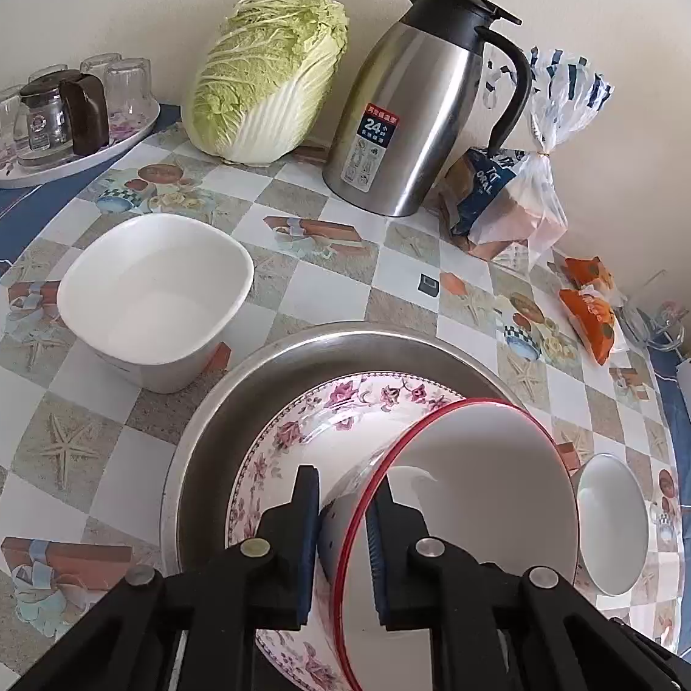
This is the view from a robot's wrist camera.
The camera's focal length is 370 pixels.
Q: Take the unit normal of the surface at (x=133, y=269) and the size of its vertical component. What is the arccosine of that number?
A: 80 deg.
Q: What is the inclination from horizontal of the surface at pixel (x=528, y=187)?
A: 41 deg.
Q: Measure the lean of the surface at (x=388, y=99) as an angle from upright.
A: 18 deg.
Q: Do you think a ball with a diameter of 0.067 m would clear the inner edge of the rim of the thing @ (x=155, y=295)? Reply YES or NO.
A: YES.
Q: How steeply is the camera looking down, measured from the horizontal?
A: 51 deg.
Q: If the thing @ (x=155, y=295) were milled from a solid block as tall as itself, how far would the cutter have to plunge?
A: 0.060 m.
